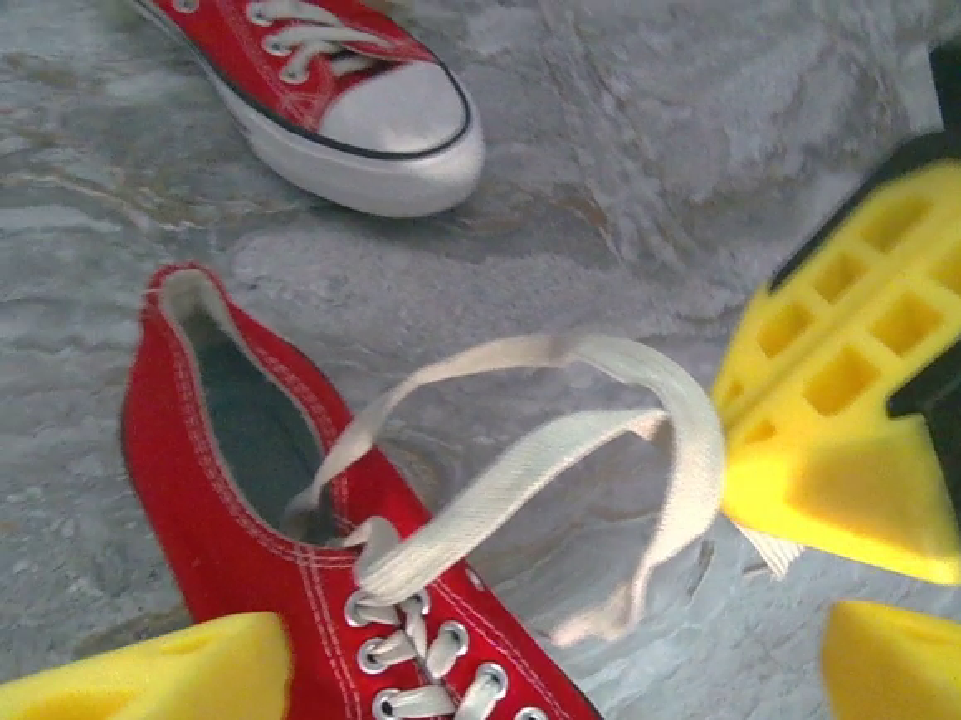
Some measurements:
1. Shove the shoe seen at <425, 692> toward the marble seen at <673, 140>: does it go right or left in this picture? Return JSON.
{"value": "right"}
2. Suppose the shoe seen at <425, 692> and the marble seen at <673, 140> trade spots. Would the shoe seen at <425, 692> then be the one farther left in the image? Return JSON.
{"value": "no"}
3. At a constant speed, which of the shoe seen at <425, 692> or the marble seen at <673, 140> would the camera reach sooner if heading straight for it? Return JSON.
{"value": "the shoe"}
